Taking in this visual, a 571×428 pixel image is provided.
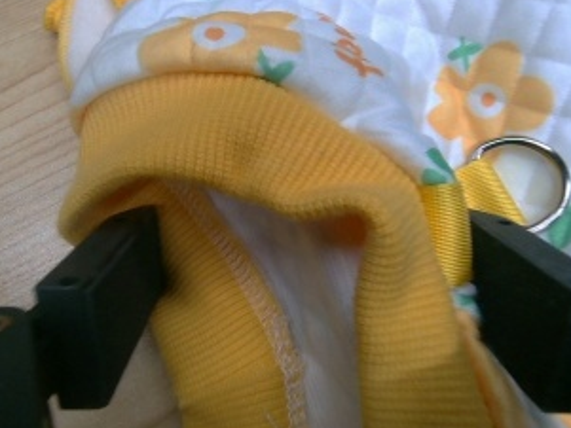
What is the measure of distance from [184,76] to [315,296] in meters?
0.047

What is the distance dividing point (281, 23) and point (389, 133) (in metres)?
0.029

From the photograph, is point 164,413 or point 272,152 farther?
point 164,413

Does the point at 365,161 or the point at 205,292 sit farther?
the point at 205,292

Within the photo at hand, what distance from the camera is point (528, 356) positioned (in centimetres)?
6.9

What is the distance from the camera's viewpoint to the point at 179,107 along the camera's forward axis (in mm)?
69

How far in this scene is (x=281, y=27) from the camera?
0.248 feet

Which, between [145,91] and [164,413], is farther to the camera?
[164,413]

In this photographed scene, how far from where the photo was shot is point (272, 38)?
0.073 m

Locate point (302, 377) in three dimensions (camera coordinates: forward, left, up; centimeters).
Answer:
(8.1, -0.3, -3.2)

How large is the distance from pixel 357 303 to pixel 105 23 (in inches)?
3.94

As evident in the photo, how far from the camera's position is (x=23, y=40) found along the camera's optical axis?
12.1cm

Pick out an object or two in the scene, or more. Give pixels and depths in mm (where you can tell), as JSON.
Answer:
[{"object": "yellow ribbed cuff", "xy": [291, 173], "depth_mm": 60}, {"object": "metal ring", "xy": [528, 177]}]

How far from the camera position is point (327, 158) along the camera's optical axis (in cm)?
6.1

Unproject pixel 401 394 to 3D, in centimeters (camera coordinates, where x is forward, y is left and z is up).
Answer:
(6.1, -1.7, -2.7)

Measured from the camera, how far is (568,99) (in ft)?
0.329

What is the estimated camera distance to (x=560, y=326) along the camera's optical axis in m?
0.063

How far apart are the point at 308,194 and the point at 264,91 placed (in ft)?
0.074
